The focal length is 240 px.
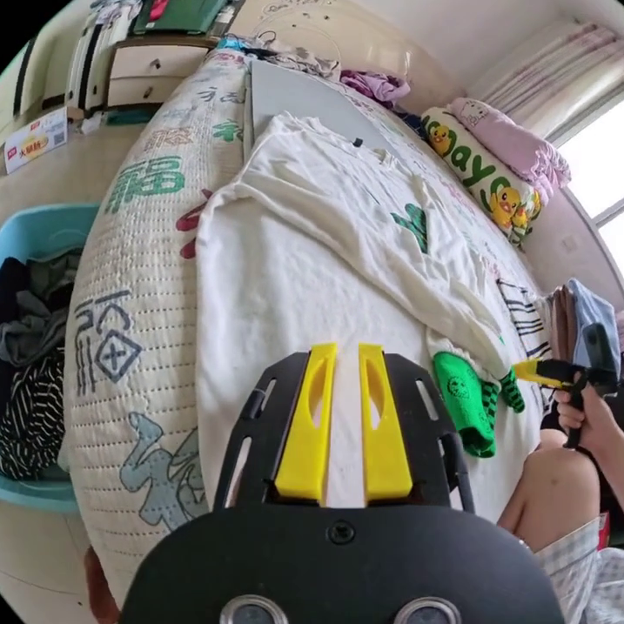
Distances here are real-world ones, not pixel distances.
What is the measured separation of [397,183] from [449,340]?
356 mm

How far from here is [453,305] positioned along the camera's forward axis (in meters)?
0.241

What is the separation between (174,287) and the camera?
0.542ft

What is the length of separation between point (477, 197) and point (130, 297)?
148.6 cm

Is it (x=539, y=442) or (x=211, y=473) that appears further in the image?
(x=539, y=442)

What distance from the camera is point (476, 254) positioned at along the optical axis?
0.454 metres

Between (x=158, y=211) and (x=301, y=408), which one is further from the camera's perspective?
(x=158, y=211)

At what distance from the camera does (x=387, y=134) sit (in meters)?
0.783

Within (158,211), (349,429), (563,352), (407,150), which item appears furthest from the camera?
(407,150)

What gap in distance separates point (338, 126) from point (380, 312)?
0.513 meters

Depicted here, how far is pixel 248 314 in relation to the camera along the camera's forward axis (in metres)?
0.172

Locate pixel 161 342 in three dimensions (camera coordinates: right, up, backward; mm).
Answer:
(-98, -17, -143)

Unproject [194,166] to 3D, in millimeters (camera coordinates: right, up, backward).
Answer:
(-139, 168, -242)

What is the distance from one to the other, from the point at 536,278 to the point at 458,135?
1.035 meters

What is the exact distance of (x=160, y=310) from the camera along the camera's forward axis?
15.3 cm

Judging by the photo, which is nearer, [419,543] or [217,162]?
[419,543]

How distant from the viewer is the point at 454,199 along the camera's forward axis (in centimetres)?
71.1

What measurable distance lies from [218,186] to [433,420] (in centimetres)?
28.0

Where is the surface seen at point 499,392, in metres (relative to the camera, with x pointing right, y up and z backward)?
(0.260, -0.108, -0.261)

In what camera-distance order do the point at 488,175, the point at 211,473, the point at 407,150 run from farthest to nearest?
the point at 488,175 > the point at 407,150 > the point at 211,473

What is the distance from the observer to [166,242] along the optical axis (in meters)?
0.182

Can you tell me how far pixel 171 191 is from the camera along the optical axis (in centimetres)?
21.1

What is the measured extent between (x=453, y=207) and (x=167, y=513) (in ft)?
2.823
